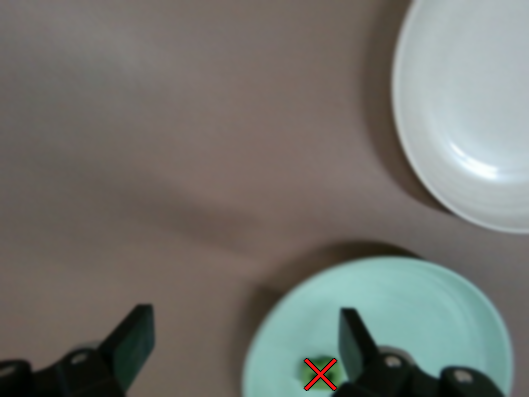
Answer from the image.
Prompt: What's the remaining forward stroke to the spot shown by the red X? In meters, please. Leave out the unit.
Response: 0.07

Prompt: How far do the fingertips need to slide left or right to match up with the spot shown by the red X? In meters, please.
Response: 0.05 to the right

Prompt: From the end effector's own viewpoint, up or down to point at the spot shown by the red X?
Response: down

